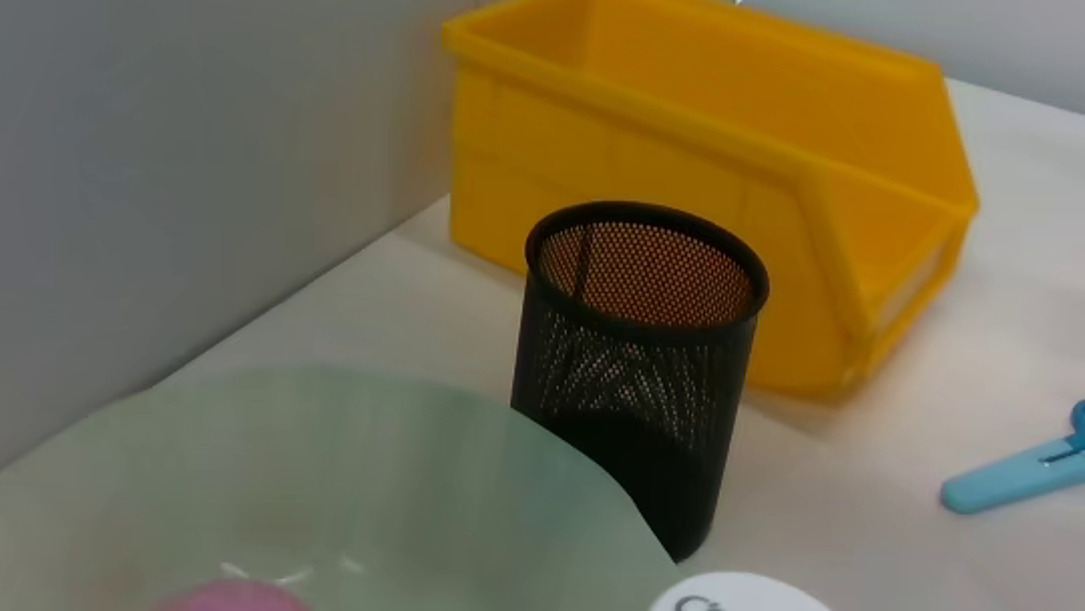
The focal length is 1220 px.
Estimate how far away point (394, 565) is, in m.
0.412
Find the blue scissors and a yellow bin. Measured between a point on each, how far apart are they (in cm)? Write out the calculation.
Blue scissors: at (1047, 469), depth: about 48.9 cm
Yellow bin: at (599, 123), depth: about 52.8 cm
Gap in the image plane: about 21.9 cm
Depth gap = 52.8 - 48.9 = 3.9 cm
Straight-line distance = sqrt(gap in the image plane^2 + depth gap^2) = sqrt(21.9^2 + 3.9^2) = 22.2 cm
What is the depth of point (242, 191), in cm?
51.6
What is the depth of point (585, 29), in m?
0.657
